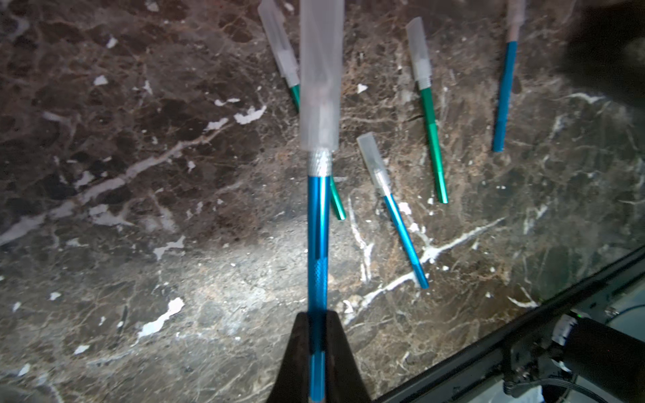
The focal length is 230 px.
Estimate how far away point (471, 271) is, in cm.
23.2
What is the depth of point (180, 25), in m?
0.13
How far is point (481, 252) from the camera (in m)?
0.23
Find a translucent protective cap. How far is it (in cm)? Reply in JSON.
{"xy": [272, 17], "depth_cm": 14.6}
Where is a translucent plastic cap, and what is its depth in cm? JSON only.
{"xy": [368, 147], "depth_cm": 17.0}
